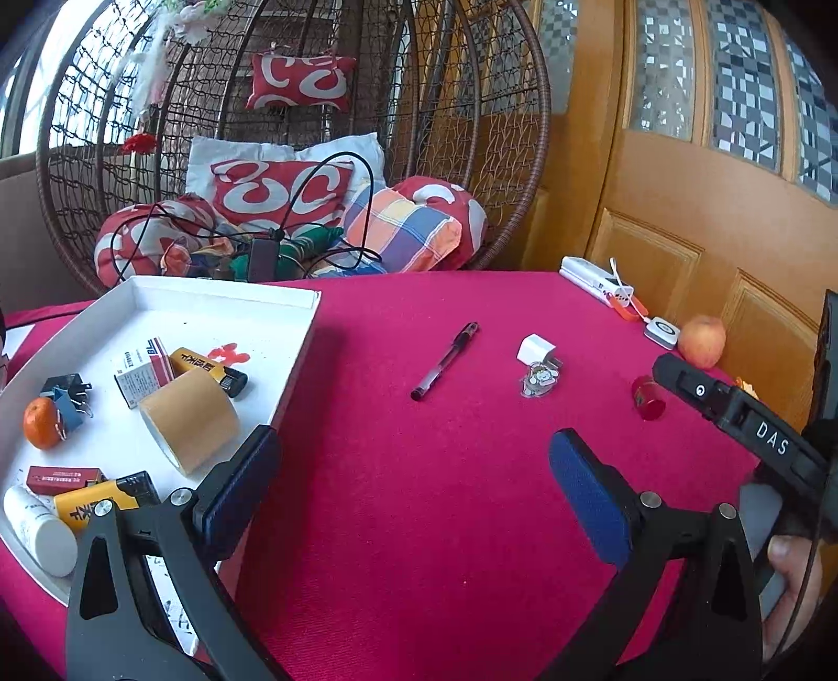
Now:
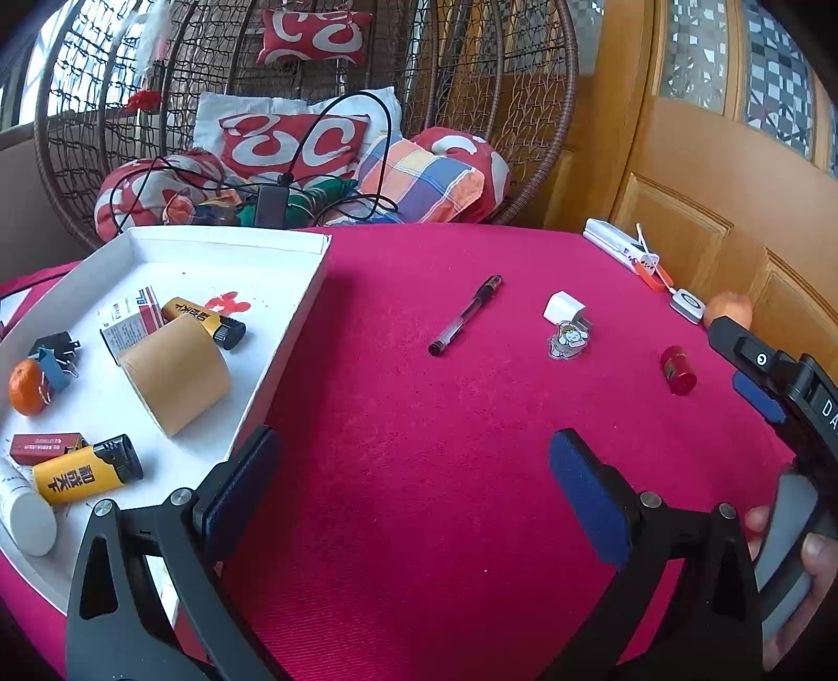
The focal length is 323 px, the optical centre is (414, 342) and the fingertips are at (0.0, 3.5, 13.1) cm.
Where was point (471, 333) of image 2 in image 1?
[449, 378]
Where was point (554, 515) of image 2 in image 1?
[526, 533]
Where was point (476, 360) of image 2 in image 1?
[453, 402]
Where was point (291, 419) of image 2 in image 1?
[293, 459]
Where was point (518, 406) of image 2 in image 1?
[492, 441]
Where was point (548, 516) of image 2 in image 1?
[520, 534]
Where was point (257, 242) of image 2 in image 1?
[253, 296]
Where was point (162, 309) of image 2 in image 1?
[170, 359]
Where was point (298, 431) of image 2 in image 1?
[299, 469]
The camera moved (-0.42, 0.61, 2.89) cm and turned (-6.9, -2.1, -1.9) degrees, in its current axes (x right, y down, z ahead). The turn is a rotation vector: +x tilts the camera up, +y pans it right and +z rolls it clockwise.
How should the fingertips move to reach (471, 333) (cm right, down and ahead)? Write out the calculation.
Same point in image 1: (449, 378)
Lens distortion: small
Without the rotation = (449, 378) rotated by (6.9, 2.1, 1.9) degrees = (460, 340)
Disparity in x = 460 - 471 = -11 px
Pixels from centre = 460 - 414 = 46 px
Depth = (focal length * move right - pixels from centre * move ahead) / disparity = (323 * (-0.42) - 46 * 2.89) / (-11) = (-135.66 - 132.94) / (-11) = -268.6 / (-11) = 24.4 cm
Right of the camera = (x - centre x) * depth / focal length = (471 - 414) * 24.4 / 323 = 4.3 cm
Down from the camera = (y - centre y) * depth / focal length = (333 - 342) * 24.4 / 323 = -0.7 cm
From the fingertips = (right, down, depth) - fingertips = (4.3, -0.7, 24.4) - (0.0, 3.5, 13.1) = (4.3, -4.2, 11.3) cm
Would closing now pinch that exact spot? no
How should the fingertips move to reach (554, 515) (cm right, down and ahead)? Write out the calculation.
Same point in image 1: (526, 533)
Lens distortion: too large to triangulate
Depth ≈ 13.7 cm
Right of the camera ≈ 7.1 cm
Down from the camera ≈ 8.8 cm
From the fingertips = (right, down, depth) - fingertips = (7.1, 8.8, 13.7) - (0.0, 3.5, 13.1) = (7.1, 5.3, 0.6) cm
Would closing now pinch that exact spot? no
